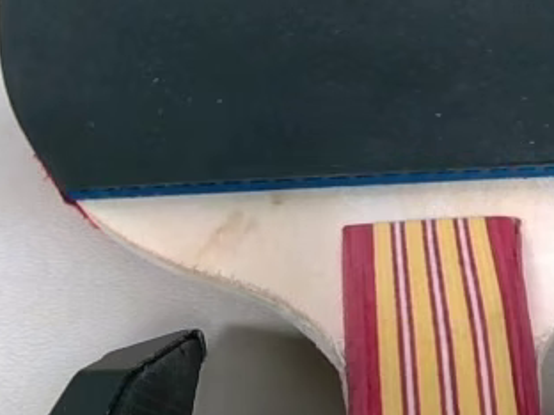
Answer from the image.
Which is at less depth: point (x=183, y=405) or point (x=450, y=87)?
point (x=183, y=405)
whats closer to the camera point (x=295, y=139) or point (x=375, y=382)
point (x=375, y=382)
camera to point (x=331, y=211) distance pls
104mm
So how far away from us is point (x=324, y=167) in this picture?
106mm
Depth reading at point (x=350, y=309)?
93mm
